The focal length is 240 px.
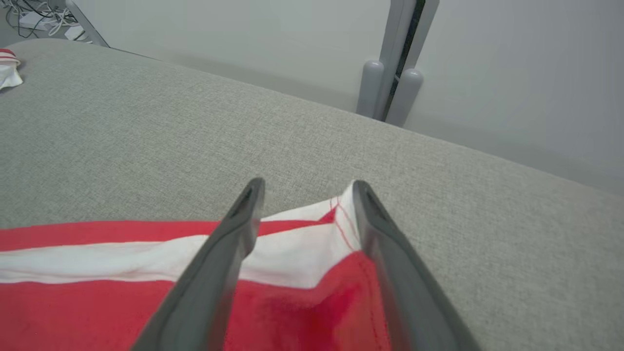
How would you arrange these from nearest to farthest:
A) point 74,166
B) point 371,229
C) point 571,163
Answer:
point 371,229 → point 74,166 → point 571,163

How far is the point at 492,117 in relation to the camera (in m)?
0.418

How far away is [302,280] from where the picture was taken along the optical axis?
13.9cm

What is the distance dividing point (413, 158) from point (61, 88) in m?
0.386

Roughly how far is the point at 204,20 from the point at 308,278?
1.967 feet

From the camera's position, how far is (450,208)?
170 millimetres

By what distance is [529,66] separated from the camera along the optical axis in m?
0.326

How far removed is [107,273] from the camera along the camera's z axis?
139mm

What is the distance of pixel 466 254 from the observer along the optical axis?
0.152 meters

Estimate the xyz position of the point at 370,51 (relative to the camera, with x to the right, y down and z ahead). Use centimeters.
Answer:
(10.5, -21.5, 41.7)

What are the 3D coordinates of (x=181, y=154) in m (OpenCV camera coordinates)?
(-0.109, -0.015, 0.198)

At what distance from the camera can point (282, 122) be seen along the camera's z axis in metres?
0.221

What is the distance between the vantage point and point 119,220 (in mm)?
167

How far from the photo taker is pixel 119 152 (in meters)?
0.201

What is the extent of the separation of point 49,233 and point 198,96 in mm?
163

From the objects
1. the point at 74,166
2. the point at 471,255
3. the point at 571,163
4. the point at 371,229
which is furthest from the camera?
the point at 571,163

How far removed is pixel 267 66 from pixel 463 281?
21.75 inches

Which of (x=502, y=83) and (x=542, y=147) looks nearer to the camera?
(x=502, y=83)

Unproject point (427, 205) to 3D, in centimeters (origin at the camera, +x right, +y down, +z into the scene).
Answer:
(8.5, 2.4, 17.1)

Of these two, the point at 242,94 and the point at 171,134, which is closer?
the point at 171,134

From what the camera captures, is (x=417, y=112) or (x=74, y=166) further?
(x=417, y=112)

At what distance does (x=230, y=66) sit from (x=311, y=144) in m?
0.516

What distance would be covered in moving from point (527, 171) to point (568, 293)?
0.098 meters
